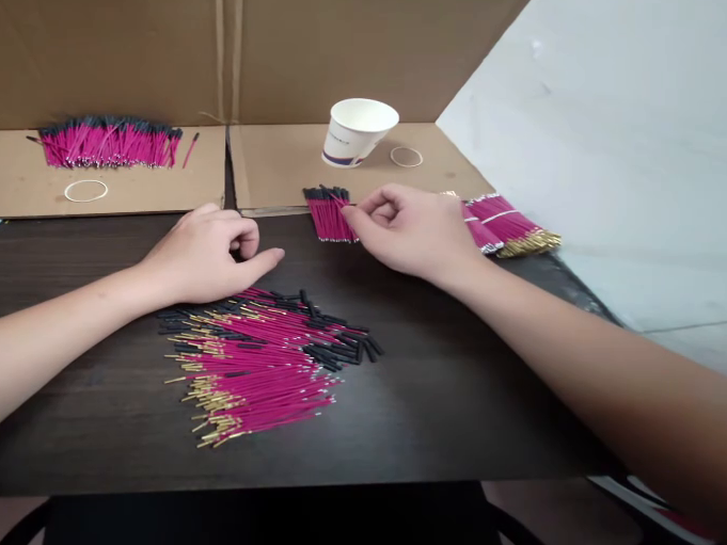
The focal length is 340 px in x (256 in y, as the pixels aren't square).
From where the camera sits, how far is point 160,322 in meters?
0.271

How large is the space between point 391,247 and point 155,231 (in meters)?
0.243

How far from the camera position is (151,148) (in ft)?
1.135

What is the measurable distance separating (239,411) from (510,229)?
0.348m

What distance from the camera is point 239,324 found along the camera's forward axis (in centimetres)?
29.5

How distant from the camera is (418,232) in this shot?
0.322 m

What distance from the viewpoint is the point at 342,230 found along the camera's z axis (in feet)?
1.286

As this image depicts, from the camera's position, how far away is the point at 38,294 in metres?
0.253

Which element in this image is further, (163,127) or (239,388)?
(163,127)

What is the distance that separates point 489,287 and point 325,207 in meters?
0.189

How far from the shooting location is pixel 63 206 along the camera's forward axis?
0.919 ft

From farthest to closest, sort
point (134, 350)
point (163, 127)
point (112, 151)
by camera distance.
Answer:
point (163, 127)
point (112, 151)
point (134, 350)

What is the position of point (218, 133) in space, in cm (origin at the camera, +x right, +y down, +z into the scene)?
(-18.4, -24.8, 40.3)

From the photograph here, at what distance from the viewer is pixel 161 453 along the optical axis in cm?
22.9

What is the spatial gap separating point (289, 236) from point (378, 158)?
0.678 ft

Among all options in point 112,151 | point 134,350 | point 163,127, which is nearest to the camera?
point 134,350

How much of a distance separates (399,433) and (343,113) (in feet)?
1.291

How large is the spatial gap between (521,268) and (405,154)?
22.9cm

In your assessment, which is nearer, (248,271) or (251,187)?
(248,271)

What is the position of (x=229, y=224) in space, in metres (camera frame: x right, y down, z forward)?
(-0.113, -0.053, 0.278)

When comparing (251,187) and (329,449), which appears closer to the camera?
(329,449)

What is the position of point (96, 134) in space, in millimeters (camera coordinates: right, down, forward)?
(-312, -219, 313)

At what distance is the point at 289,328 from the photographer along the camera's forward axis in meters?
0.310
